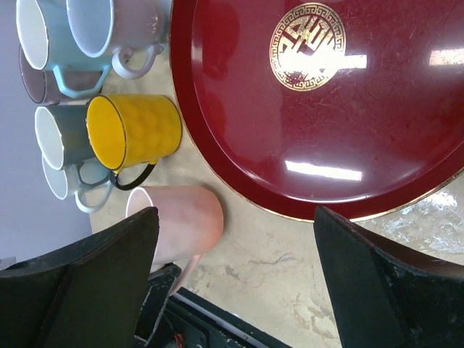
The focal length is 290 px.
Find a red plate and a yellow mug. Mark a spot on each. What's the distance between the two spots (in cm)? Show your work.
Red plate: at (329, 104), depth ≈ 24.3 cm
Yellow mug: at (134, 130), depth ≈ 30.7 cm
Offset across the image ≈ 19.0 cm
Depth offset = 30.7 - 24.3 = 6.4 cm
Straight-line distance = sqrt(offset across the image^2 + depth offset^2) = sqrt(19.0^2 + 6.4^2) = 20.0 cm
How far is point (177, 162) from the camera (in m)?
0.390
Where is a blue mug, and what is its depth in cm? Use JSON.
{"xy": [51, 48], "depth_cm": 30.7}
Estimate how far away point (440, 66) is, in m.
0.191
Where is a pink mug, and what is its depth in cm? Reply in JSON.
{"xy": [191, 214], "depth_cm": 31.0}
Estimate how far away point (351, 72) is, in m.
0.226
